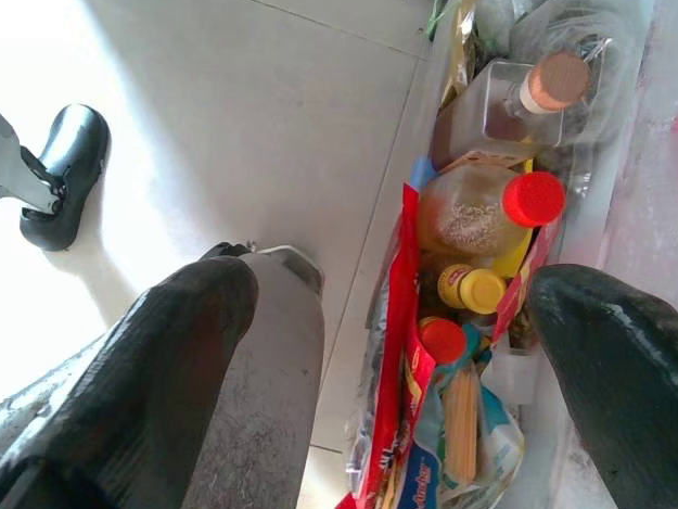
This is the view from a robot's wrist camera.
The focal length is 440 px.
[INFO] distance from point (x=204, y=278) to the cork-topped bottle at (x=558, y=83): 12 inches
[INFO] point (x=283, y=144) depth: 25 inches
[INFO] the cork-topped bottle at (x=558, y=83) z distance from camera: 11 inches
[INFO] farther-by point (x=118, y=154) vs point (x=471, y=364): 7 inches
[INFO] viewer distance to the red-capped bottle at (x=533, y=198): 12 inches
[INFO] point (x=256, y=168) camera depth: 25 inches
